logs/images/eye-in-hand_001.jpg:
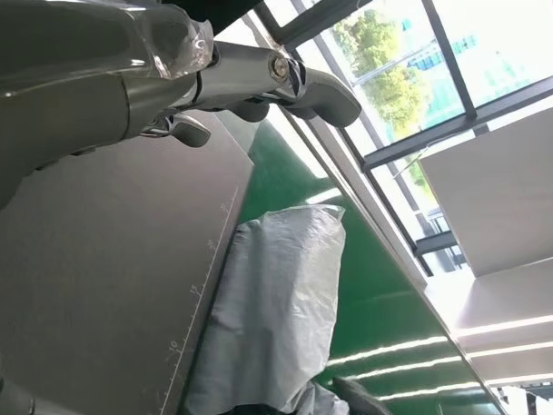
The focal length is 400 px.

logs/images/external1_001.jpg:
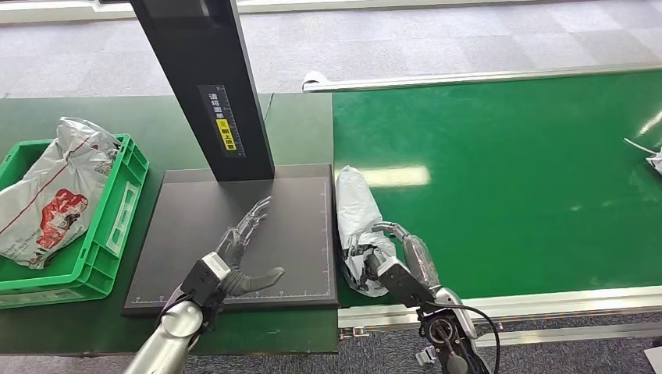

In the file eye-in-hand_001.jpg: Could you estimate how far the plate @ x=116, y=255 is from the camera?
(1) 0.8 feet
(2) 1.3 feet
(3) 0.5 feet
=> 1
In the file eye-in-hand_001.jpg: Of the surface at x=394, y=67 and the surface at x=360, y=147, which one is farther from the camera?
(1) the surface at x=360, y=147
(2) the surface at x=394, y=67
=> 1
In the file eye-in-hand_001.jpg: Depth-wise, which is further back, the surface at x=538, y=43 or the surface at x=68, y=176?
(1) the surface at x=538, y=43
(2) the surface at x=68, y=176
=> 1
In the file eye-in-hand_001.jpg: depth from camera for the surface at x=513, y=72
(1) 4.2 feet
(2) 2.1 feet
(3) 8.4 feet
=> 3
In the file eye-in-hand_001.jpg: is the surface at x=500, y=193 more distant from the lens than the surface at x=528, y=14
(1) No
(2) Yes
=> 2
